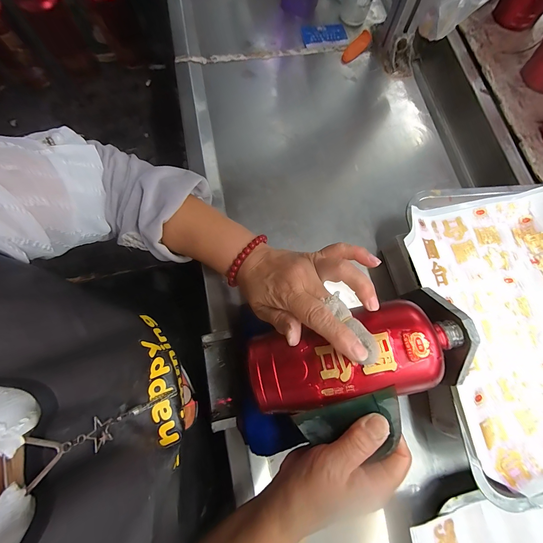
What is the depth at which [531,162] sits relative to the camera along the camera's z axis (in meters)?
0.415

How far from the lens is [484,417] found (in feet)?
0.962

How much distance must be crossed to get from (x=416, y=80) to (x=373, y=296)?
1.557 feet

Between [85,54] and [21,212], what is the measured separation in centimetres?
67.4

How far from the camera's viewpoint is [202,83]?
0.475m

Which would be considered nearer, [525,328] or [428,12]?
[525,328]

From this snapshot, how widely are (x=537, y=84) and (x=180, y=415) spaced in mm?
722

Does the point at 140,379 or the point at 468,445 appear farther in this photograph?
the point at 468,445

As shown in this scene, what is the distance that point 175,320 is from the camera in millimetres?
467

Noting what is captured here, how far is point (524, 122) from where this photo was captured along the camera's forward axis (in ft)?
1.456

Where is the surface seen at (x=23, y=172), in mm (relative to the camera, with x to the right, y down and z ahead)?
(-195, -78, 215)

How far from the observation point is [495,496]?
0.262m

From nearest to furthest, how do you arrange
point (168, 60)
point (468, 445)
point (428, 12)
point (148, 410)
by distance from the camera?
1. point (148, 410)
2. point (468, 445)
3. point (428, 12)
4. point (168, 60)

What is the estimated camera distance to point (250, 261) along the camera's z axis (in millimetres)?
282

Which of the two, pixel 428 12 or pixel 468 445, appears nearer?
pixel 468 445

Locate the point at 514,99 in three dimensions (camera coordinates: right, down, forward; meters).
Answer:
(0.403, -0.286, 0.456)

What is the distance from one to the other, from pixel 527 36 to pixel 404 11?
0.273m

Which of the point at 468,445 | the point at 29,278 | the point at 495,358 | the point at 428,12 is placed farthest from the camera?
the point at 428,12

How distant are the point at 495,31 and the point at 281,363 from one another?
2.231 ft

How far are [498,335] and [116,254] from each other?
63.4 centimetres

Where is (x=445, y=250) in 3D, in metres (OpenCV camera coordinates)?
(0.223, -0.026, 0.351)

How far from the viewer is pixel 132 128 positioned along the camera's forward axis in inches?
26.06

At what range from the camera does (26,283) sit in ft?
0.643
